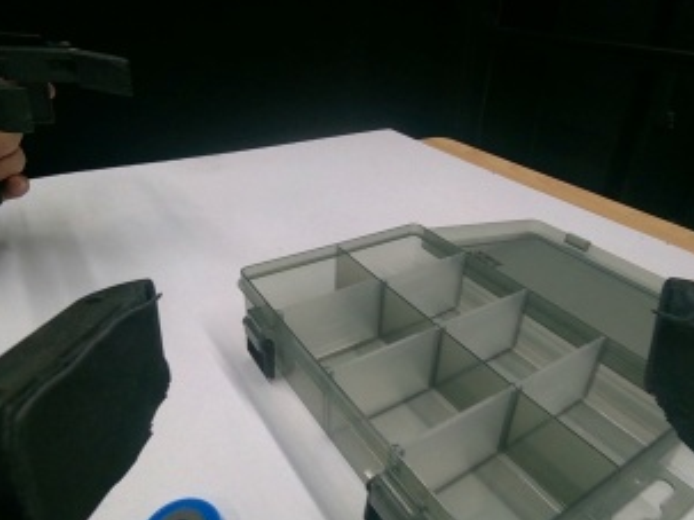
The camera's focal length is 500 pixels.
I need to know: is the point at 546,473 nearer the camera than the point at 637,161 is? Answer: Yes.
Find the depth of the point at 46,195. Answer: Approximately 18.2 in.
What's the camera depth reading for the point at 681,159? Answer: Approximately 56.1 in.
Quick one: how much further out is the point at 241,30 than the point at 418,191? Answer: Approximately 17.6 in.
